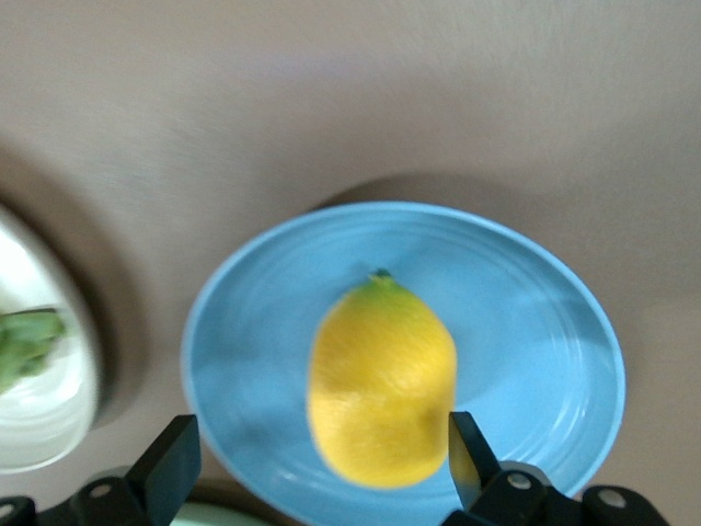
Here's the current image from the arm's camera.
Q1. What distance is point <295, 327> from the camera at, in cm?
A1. Point <295, 327> is at a depth of 22.1 cm.

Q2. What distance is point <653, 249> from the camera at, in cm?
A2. Point <653, 249> is at a depth of 18.4 cm.

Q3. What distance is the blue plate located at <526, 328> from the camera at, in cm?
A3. The blue plate located at <526, 328> is at a depth of 19.6 cm.

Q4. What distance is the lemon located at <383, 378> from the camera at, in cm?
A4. The lemon located at <383, 378> is at a depth of 15.9 cm.

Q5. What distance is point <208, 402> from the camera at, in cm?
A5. Point <208, 402> is at a depth of 23.2 cm.

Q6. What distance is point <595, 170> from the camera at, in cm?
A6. Point <595, 170> is at a depth of 17.5 cm.

